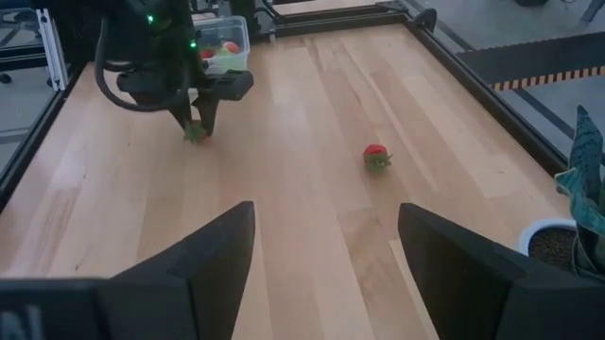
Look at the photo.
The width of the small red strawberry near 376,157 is 32 mm.
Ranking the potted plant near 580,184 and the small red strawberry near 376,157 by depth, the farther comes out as the small red strawberry.
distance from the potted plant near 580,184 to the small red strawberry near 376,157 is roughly 269 mm
